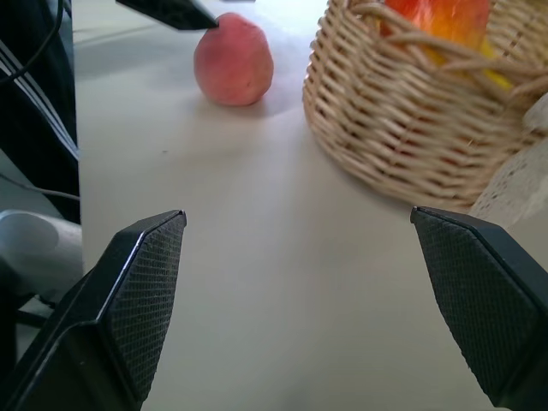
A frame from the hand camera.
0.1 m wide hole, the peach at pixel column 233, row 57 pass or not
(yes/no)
Yes
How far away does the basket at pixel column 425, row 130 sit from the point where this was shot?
About 18.1 cm from the camera.
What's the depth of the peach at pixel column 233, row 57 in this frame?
I'd say 25.5 cm.
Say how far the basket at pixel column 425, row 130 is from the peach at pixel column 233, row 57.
They're about 15.2 cm apart.
